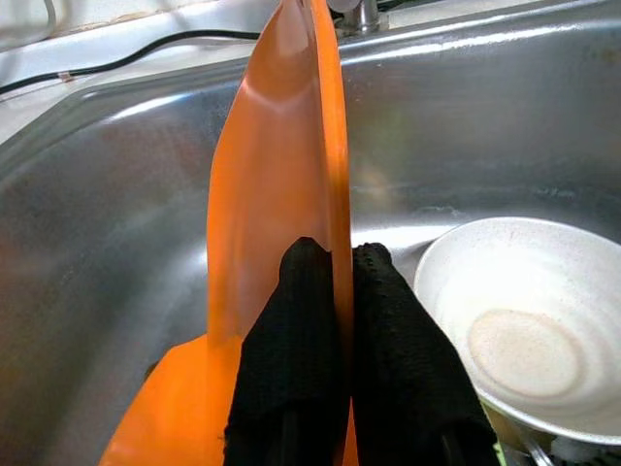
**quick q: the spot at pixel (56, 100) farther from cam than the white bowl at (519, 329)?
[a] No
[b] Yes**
b

